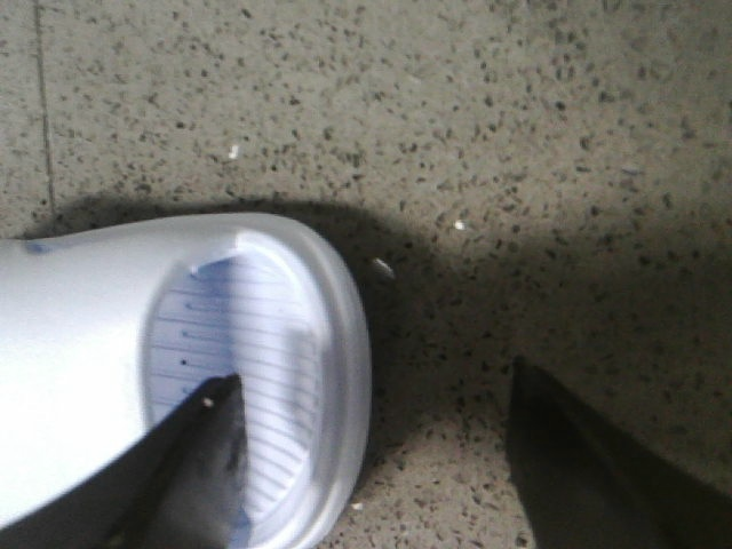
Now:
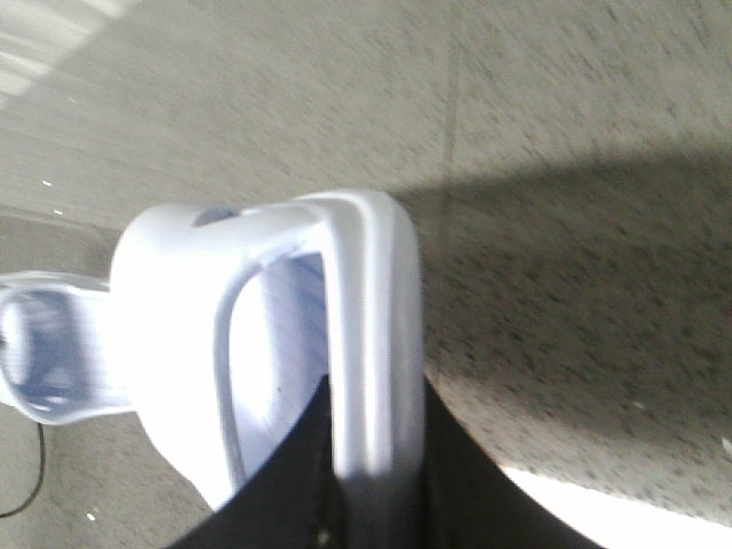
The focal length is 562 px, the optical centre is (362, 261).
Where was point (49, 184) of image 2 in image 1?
out of view
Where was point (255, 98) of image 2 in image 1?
out of view
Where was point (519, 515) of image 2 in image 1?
on the gripper
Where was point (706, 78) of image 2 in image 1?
out of view
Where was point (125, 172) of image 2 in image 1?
out of view
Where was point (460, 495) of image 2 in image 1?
on the gripper
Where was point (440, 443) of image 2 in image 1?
on the gripper
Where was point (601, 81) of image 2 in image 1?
out of view
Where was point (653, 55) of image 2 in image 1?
out of view
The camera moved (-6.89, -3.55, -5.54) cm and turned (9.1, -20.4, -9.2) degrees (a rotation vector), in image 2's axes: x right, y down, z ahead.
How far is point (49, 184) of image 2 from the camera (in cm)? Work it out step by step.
In image 1: out of view, so can't triangulate
Depth by eye ≈ 77.4 cm
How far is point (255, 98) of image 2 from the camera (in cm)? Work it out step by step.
In image 1: out of view, so can't triangulate
Depth by eye ≈ 44.0 cm
